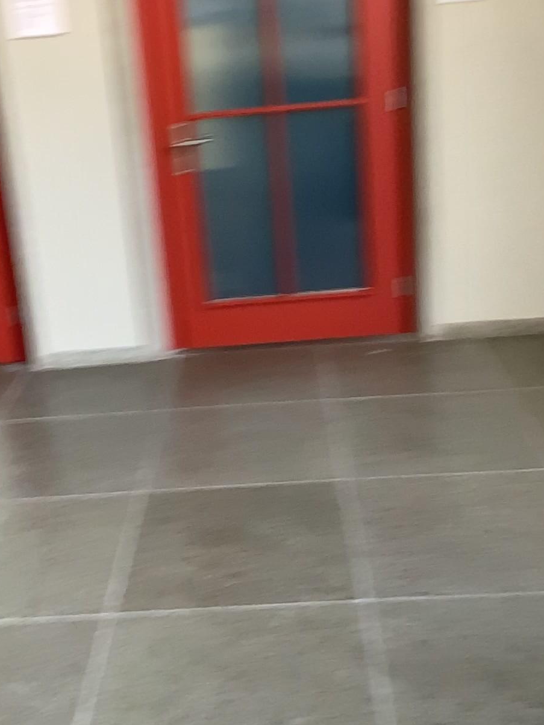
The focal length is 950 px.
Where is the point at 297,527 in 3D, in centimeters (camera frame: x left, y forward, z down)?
(-8, 300, 51)

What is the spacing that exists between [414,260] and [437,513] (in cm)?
166

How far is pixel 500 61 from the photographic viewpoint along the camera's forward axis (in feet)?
13.4

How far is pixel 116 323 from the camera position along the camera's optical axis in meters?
4.47

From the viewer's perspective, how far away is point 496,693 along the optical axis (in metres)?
2.28

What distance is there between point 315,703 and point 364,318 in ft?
8.12

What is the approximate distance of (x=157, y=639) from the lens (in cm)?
252

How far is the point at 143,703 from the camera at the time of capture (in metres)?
2.30

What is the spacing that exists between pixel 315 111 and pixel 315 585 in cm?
228

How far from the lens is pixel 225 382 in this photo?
13.7 feet

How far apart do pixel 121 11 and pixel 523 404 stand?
2.33m

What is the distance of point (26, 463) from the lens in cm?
354

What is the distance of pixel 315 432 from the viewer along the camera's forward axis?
3644 millimetres

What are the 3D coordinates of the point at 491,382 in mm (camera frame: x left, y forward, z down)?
(-901, 3967, 79)

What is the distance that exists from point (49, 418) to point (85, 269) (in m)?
0.79

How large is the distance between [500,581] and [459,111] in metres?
2.26

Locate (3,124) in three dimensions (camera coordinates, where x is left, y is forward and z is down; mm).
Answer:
(1187, 4123, -1049)

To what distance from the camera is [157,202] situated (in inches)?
170
